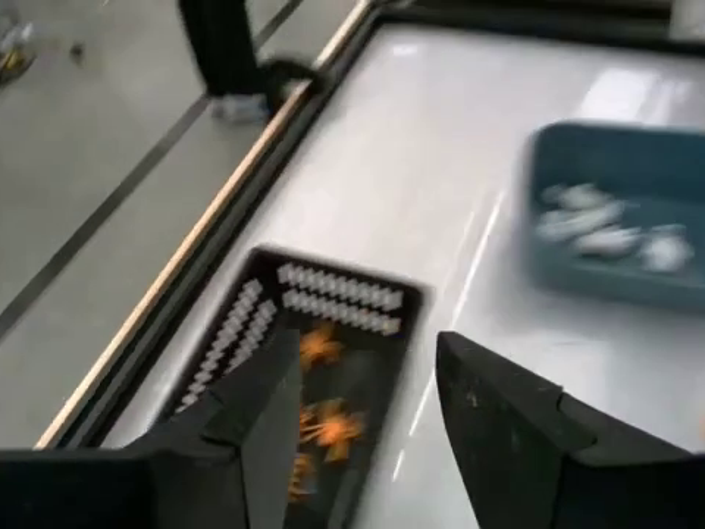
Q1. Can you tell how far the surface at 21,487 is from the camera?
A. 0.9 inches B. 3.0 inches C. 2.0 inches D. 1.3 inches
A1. D

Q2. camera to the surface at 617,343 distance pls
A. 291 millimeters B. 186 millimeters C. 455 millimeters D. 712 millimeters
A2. A

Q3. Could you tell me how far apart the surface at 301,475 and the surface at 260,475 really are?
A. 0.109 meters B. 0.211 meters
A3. B

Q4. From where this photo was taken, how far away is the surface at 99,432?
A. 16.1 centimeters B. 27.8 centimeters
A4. B

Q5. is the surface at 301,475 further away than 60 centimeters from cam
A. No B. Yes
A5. A

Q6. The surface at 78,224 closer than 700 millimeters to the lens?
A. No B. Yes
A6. A

